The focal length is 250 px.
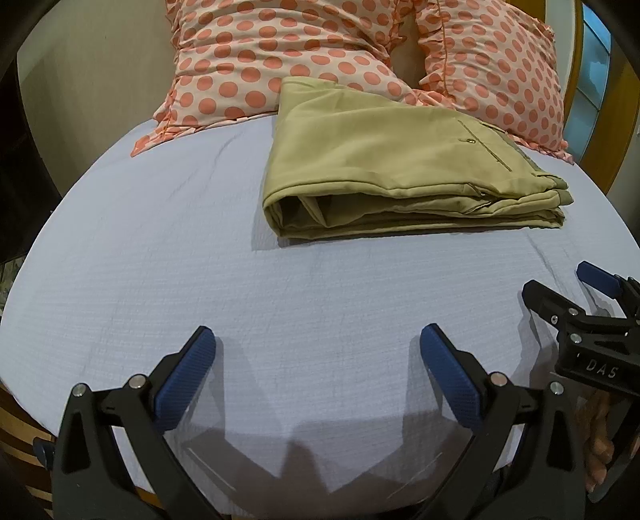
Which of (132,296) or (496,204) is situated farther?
(496,204)

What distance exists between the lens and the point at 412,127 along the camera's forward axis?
0.220 metres

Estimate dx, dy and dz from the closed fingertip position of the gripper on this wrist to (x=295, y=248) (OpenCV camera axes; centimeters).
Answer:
(-1.4, -4.2, 1.6)

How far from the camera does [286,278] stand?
0.133 meters

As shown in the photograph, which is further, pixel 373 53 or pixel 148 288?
pixel 373 53

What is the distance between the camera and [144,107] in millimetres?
404

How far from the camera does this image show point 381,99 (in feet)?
0.869

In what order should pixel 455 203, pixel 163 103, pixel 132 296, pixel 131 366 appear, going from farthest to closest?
pixel 163 103 > pixel 455 203 > pixel 132 296 > pixel 131 366

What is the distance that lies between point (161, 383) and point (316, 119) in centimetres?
21.1

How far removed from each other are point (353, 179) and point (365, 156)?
0.042 m

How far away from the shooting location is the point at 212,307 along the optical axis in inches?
4.80

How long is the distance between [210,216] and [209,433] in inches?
5.53

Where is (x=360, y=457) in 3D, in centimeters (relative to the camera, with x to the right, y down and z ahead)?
(1.7, 8.3, 7.8)

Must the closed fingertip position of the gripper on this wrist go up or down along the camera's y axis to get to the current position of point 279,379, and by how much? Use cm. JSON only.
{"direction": "down", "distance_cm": 1.8}

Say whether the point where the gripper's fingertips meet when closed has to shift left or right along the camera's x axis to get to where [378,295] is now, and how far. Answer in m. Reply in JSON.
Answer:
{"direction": "right", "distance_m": 0.031}

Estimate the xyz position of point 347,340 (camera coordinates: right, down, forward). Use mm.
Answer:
(13, 37, 112)

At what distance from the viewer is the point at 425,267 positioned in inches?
5.43

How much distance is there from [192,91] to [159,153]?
0.117m

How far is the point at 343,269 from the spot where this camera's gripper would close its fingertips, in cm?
3.4

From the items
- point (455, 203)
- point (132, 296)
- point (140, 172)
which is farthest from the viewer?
point (140, 172)

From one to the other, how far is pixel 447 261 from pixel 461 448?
11.0 centimetres

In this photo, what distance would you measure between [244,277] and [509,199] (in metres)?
0.212

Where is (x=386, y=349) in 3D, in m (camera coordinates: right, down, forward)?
(0.032, 0.042, 0.109)

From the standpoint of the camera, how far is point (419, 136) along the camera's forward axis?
0.214 metres

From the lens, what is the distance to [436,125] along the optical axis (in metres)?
0.241

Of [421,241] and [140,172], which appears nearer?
[421,241]

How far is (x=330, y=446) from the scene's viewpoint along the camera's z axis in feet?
0.269
